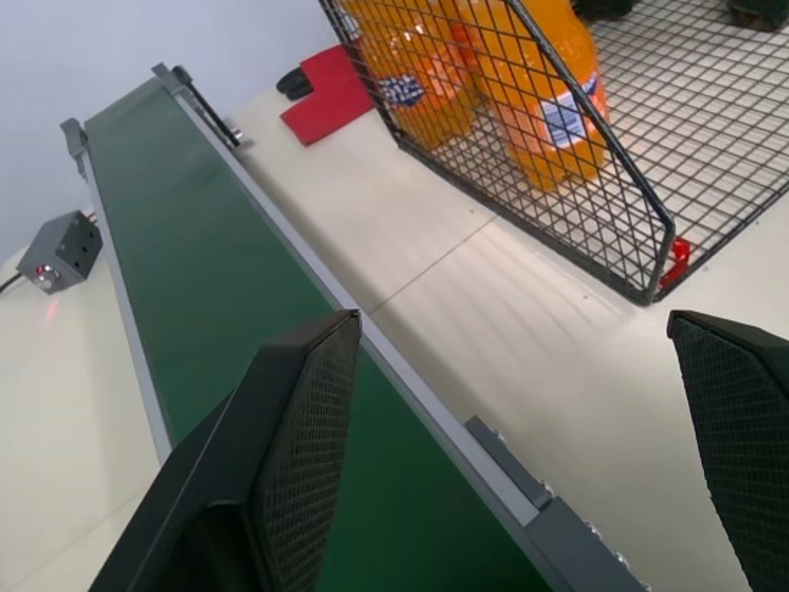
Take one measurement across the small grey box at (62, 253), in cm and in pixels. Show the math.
Physical size ≈ 7.7 cm
Edge pixels: (40, 288), (86, 218)
Size in pixels = √((86 − 40)² + (288 − 218)²) = 84 px
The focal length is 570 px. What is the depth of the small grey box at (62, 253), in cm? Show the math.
Depth = focal length × physical size ÷ size in pixels = 570 × 7.7 ÷ 84 = 52.2 cm
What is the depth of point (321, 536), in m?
0.078
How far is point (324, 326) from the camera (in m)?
0.092
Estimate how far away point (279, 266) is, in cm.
24.6
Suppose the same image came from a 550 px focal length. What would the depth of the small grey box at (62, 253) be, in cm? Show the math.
Depth = focal length × physical size ÷ size in pixels = 550 × 7.7 ÷ 84 = 50.4 cm
